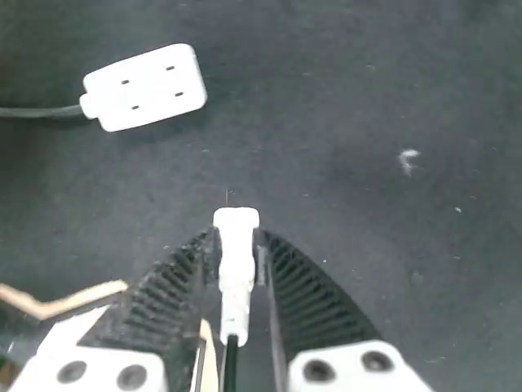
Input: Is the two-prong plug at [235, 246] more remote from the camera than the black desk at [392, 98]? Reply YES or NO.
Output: NO
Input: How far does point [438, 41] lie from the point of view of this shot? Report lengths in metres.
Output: about 0.183m
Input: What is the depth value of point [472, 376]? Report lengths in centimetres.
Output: about 25.9cm
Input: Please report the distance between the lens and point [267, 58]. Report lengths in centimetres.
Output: about 18.3cm
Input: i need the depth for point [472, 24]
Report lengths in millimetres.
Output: about 181mm
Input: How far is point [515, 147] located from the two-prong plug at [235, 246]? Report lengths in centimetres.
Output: about 17.3cm
